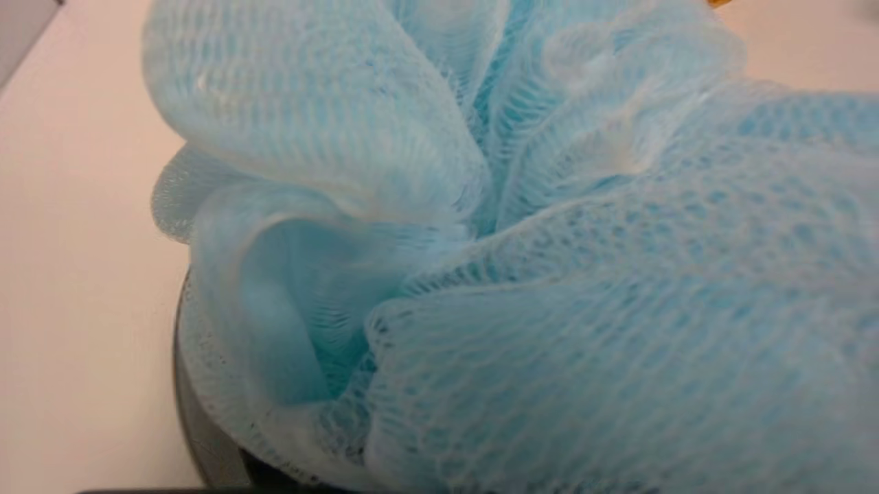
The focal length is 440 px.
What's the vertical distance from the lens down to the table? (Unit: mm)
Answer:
227 mm
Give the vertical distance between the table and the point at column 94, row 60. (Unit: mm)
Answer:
0 mm
